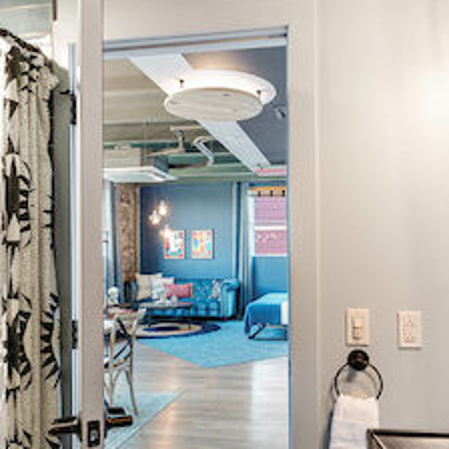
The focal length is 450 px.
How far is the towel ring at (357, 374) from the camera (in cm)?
155.7
